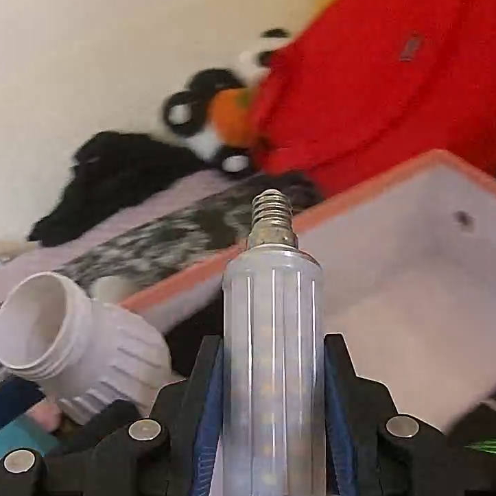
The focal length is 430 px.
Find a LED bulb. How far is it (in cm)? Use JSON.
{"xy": [272, 360], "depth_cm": 11.0}
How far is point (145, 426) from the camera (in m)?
0.08
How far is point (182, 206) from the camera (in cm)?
69.5
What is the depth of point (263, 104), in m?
0.54
